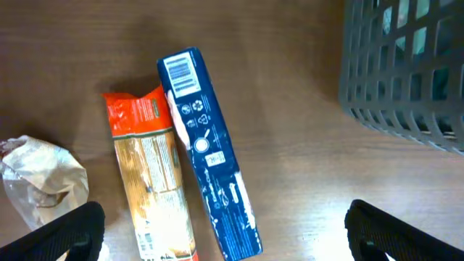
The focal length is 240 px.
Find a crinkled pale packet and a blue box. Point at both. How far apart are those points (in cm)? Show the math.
Crinkled pale packet: at (44, 175), depth: about 30.9 cm
Blue box: at (196, 111), depth: about 27.4 cm
Difference in the image plane: about 22.3 cm
Depth difference = 30.9 - 27.4 = 3.5 cm
Distance = sqrt(difference in the image plane^2 + depth difference^2) = sqrt(22.3^2 + 3.5^2) = 22.6 cm
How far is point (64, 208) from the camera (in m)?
0.29
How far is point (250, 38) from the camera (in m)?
0.35
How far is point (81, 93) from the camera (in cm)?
33.3
